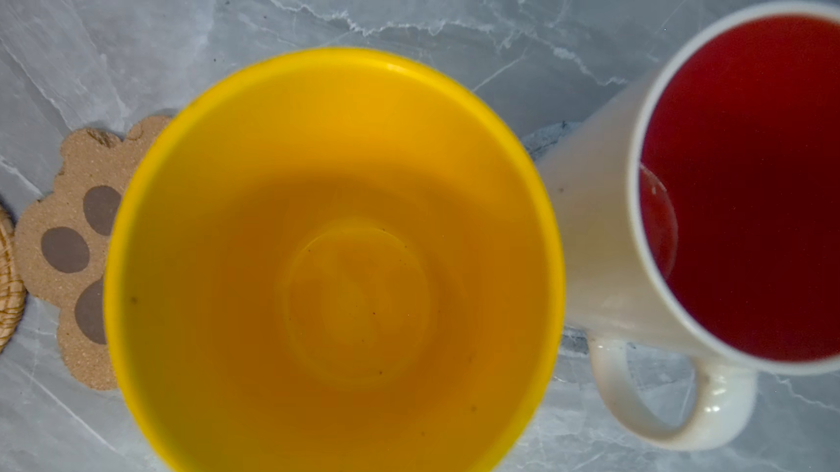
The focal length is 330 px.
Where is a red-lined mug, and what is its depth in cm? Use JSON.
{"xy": [699, 184], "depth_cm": 13.5}
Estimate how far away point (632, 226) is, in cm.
7.9
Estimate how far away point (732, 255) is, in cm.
12.7
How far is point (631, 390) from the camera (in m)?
0.131
